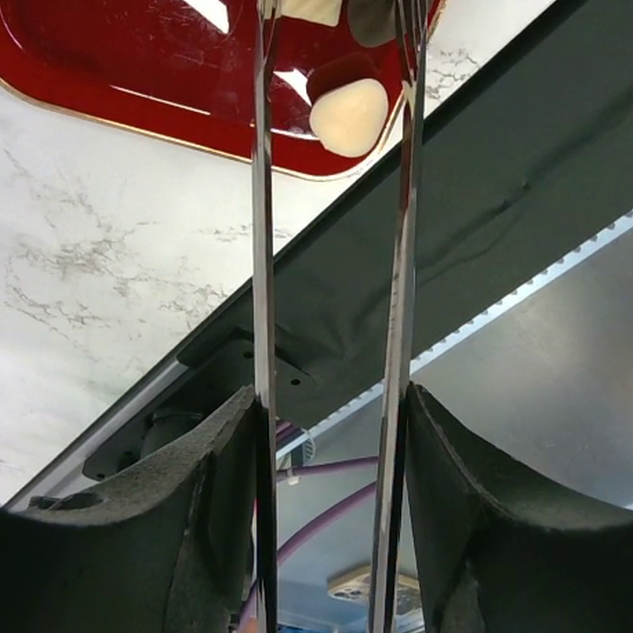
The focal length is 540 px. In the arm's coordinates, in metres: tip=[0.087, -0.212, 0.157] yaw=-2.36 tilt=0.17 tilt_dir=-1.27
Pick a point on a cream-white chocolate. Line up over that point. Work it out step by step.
Cream-white chocolate: at (349, 115)
Going straight down, the gripper lands at: (309, 174)
Offset right in the image ~ 0.017 m
Offset up in the image ~ 0.027 m
Image right, in the arm's axes = (cos(yaw), sin(yaw)) = (cos(-2.36), sin(-2.36)) = (-0.710, -0.704)
Image up, in the arm's axes = (-sin(yaw), cos(yaw)) = (0.704, -0.710)
Move = offset right * image right + offset up * image up = 0.017 * (-0.710, -0.704) + 0.027 * (0.704, -0.710) = (0.007, -0.031) m
Target = tip + move = (0.087, -0.212) + (0.007, -0.031) = (0.094, -0.243) m
Distance to move = sqrt(0.007**2 + (-0.031)**2) = 0.032 m
Lined up already (within 0.02 m)? 0.032 >= 0.02, so no
